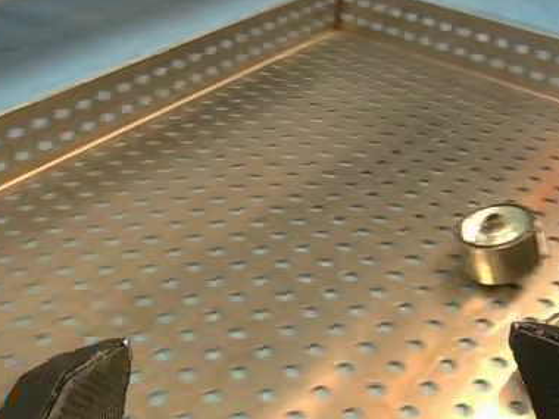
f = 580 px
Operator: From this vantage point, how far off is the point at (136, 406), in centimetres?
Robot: approx. 22.4 centimetres
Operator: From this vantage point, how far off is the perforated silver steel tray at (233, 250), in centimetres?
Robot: approx. 29.8 centimetres
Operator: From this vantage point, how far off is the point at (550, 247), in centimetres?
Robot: approx. 30.3 centimetres
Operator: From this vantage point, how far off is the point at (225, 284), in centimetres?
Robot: approx. 27.9 centimetres
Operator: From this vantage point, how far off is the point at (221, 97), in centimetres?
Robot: approx. 41.8 centimetres
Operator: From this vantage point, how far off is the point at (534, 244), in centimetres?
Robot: approx. 27.3 centimetres
